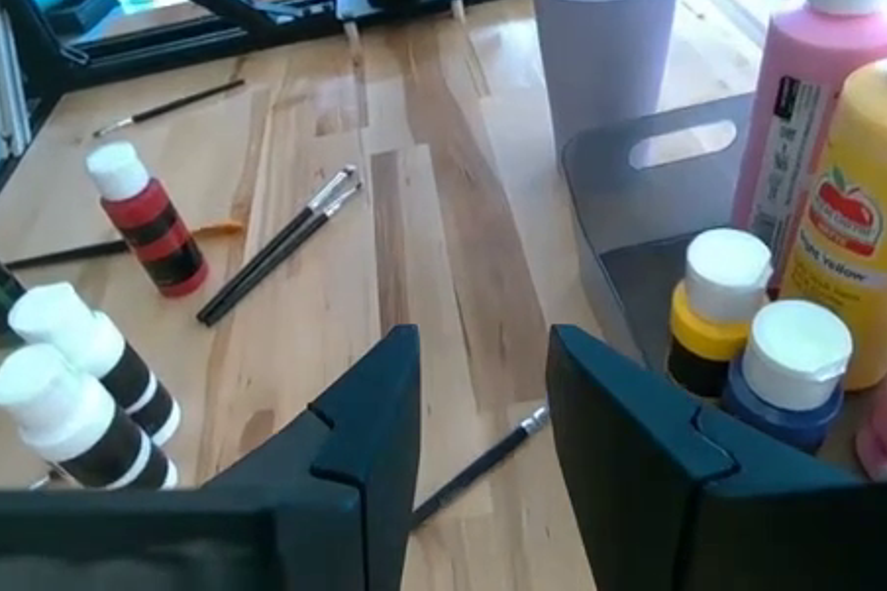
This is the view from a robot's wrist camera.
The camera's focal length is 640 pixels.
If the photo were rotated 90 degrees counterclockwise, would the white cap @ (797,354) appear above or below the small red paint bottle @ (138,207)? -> Above
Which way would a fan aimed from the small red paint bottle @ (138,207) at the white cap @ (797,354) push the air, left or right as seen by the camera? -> Right
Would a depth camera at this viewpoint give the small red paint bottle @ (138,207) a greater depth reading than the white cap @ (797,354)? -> Yes
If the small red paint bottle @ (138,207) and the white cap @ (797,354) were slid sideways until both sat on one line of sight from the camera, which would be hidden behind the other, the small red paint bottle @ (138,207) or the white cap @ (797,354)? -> The small red paint bottle
